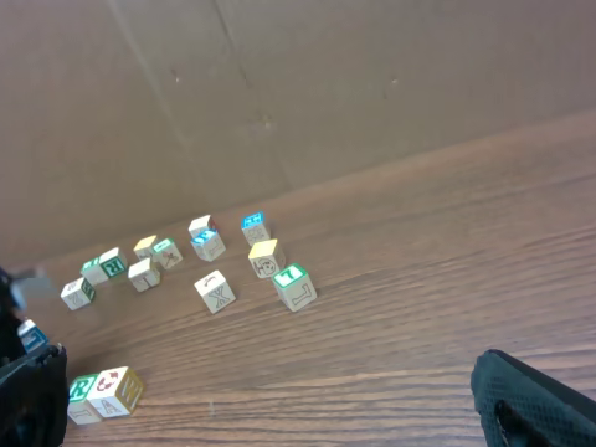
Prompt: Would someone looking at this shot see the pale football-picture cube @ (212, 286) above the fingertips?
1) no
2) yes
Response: 2

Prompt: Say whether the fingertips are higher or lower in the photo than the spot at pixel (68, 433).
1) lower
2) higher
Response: 2

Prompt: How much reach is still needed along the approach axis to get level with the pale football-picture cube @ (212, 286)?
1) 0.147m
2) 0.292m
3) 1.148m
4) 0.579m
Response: 2

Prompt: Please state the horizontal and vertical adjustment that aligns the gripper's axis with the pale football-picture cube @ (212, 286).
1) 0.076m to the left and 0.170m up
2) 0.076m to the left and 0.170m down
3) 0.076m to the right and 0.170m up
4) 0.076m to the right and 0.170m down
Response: 2

